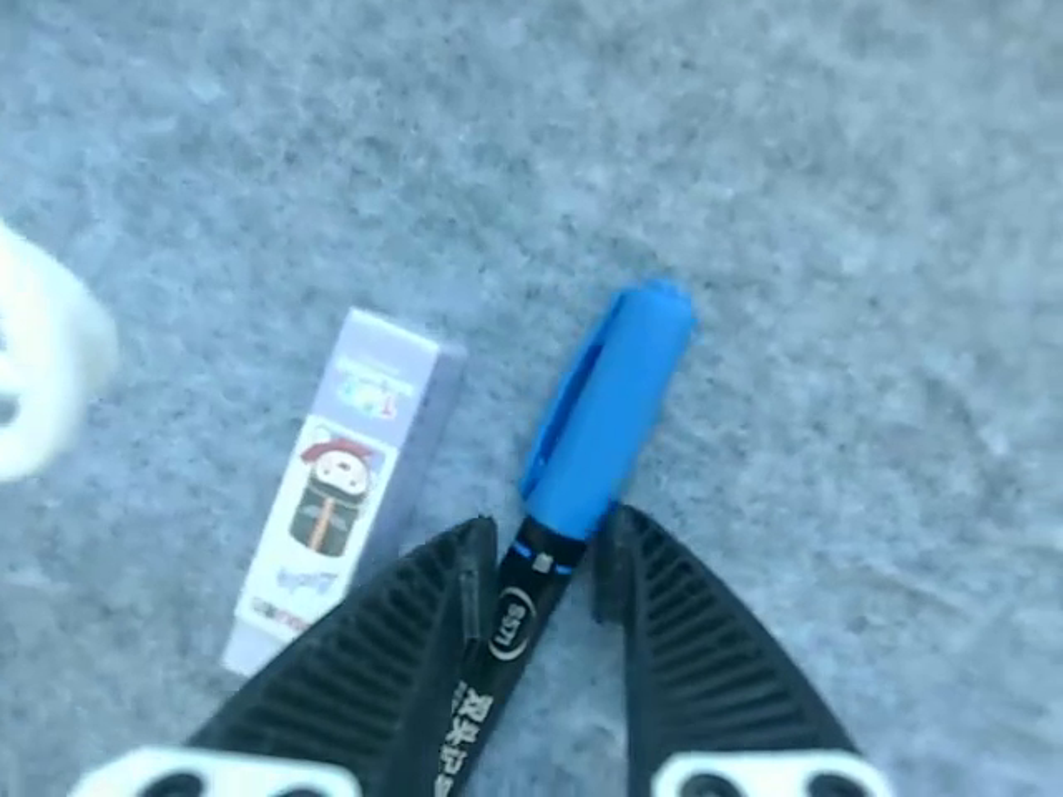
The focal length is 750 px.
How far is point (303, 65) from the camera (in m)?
0.139
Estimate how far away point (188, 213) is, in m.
0.143
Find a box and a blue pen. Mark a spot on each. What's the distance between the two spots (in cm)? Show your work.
Box: pixel (389, 386), depth: about 12.5 cm
Blue pen: pixel (603, 410), depth: about 12.7 cm
Difference in the image plane: about 3.6 cm
Depth difference = 12.7 - 12.5 = 0.2 cm
Total distance = sqrt(difference in the image plane^2 + depth difference^2) = sqrt(3.6^2 + 0.2^2) = 3.6 cm
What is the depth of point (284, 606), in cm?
13.1
